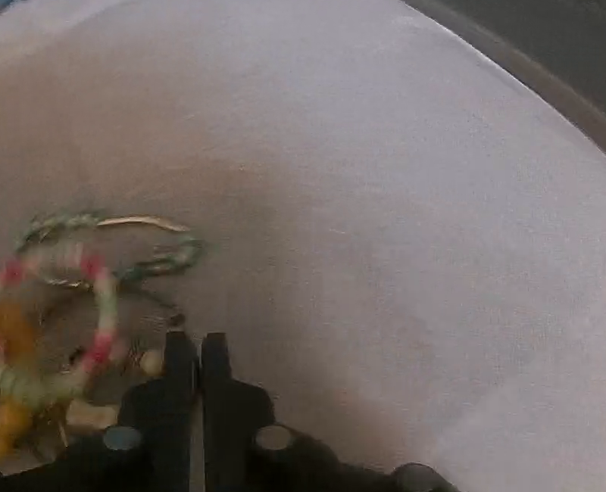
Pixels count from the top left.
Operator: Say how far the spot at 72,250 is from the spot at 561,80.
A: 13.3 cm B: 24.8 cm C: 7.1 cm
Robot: B
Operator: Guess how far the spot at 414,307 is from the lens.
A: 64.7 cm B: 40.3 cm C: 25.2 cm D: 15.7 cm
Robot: D
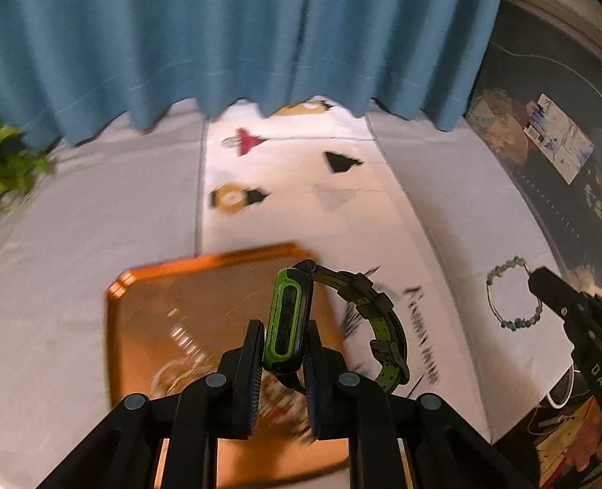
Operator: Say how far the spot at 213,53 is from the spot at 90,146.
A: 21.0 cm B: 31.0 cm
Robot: B
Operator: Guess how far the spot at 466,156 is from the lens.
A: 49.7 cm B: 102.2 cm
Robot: A
